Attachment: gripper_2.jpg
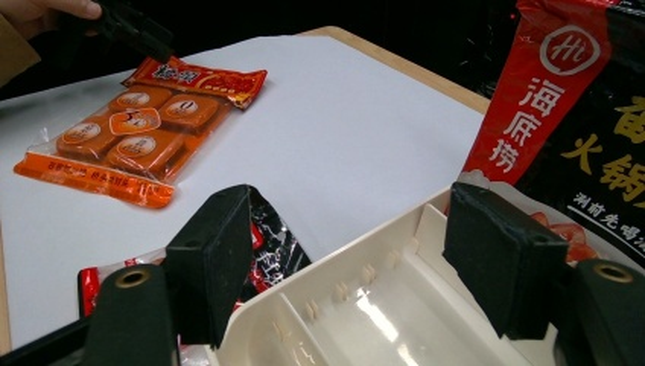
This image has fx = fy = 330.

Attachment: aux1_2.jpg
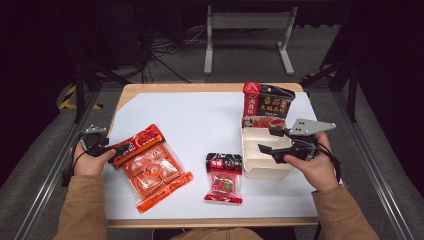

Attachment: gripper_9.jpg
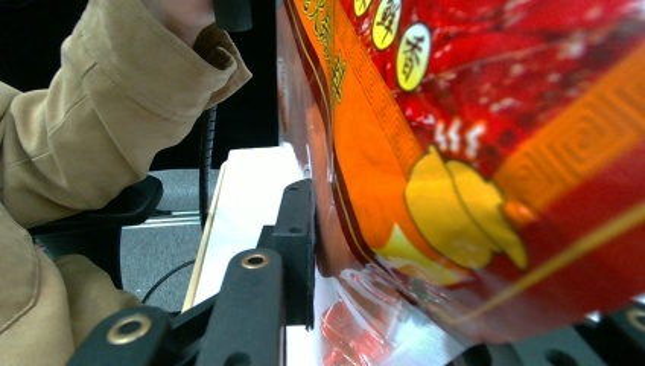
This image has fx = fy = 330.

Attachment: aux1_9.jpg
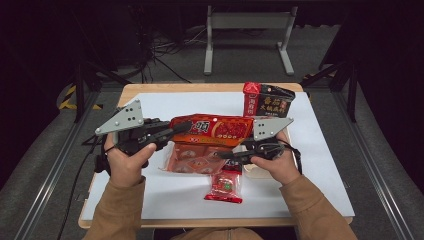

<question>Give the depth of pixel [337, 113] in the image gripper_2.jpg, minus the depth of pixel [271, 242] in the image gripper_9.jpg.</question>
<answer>33.5 cm</answer>
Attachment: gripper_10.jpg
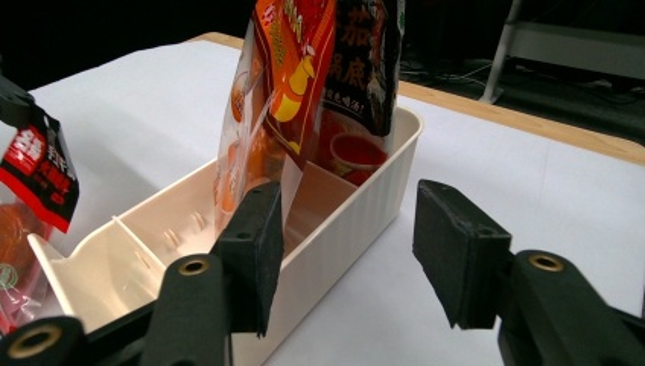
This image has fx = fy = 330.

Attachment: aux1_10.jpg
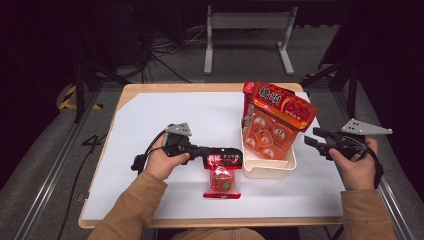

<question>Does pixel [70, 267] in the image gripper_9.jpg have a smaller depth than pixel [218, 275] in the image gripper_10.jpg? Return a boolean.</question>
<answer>false</answer>
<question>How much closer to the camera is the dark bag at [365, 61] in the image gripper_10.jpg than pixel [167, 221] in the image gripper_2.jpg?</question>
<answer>9.6 cm</answer>
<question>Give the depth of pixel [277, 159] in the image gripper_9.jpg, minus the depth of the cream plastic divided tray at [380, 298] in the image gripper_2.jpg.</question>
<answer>23.5 cm</answer>
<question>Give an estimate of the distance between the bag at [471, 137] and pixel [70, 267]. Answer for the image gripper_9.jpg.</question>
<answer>43.1 cm</answer>
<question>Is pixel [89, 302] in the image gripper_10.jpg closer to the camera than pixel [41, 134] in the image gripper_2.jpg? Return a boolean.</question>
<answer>true</answer>
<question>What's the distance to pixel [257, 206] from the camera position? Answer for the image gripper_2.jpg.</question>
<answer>28.4 cm</answer>
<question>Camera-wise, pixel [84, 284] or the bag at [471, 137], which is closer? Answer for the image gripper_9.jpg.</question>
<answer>the bag at [471, 137]</answer>
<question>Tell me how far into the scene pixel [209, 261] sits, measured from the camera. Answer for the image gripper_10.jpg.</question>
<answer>6.9 cm</answer>
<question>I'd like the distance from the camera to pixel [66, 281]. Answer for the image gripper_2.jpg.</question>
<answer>25.2 cm</answer>
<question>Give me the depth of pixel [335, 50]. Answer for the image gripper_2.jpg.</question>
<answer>55.8 cm</answer>
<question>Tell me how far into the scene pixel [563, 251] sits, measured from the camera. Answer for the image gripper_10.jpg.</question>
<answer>26.0 cm</answer>
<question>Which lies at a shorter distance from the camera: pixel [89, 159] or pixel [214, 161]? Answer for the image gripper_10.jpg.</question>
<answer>pixel [214, 161]</answer>
